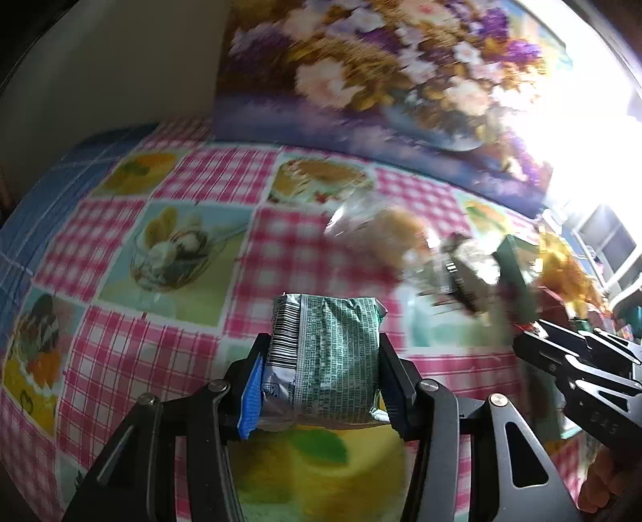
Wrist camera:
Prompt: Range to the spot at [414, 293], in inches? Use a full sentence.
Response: The z-distance from the camera to the spot at [414, 293] is 7.4 inches.

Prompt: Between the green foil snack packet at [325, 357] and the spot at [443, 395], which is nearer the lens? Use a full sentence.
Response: Weighing the spot at [443, 395] against the green foil snack packet at [325, 357] for camera distance, the nearer is the spot at [443, 395].

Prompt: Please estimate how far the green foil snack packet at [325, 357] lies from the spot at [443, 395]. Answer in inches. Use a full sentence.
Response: The distance of the green foil snack packet at [325, 357] from the spot at [443, 395] is about 2.0 inches.

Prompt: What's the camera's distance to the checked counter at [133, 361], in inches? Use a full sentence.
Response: The camera sees the checked counter at [133, 361] at a depth of 4.7 inches.

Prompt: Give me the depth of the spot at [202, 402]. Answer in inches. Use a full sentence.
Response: The camera is separated from the spot at [202, 402] by 2.6 inches.

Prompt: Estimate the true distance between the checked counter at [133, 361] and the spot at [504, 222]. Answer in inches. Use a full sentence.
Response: Measured in 3D, the distance from the checked counter at [133, 361] to the spot at [504, 222] is 18.4 inches.

